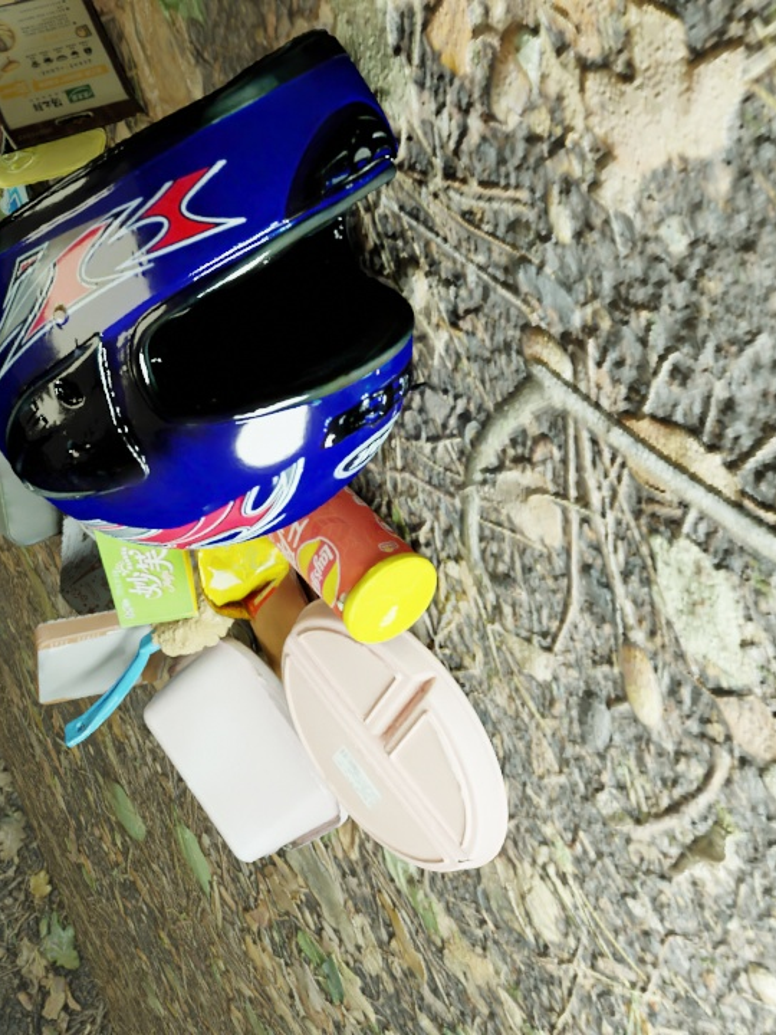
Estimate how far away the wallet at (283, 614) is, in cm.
109.6
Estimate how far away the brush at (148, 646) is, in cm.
120.6
